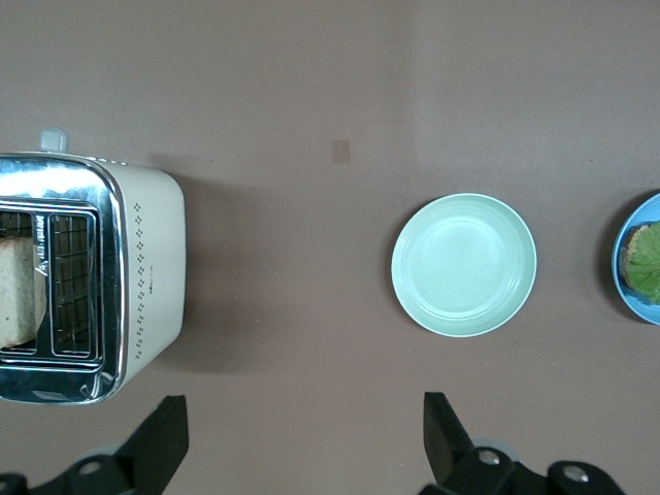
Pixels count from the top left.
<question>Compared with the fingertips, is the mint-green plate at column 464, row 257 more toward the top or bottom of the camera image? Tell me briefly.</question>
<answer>The mint-green plate at column 464, row 257 is closer to the top edge than the fingertips.</answer>
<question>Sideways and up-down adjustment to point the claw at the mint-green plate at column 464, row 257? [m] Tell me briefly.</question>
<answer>Translate 0.192 m right and 0.020 m up.</answer>
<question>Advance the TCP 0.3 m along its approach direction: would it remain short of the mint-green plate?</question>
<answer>Yes.</answer>
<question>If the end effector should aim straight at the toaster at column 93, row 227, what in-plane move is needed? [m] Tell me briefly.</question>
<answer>The offset is 0.214 m left and 0.067 m up.</answer>
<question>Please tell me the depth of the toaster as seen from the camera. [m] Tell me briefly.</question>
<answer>The camera is 0.371 m from the toaster.</answer>
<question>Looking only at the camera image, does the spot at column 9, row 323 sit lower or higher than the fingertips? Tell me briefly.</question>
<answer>The spot at column 9, row 323 is higher in the camera image.</answer>
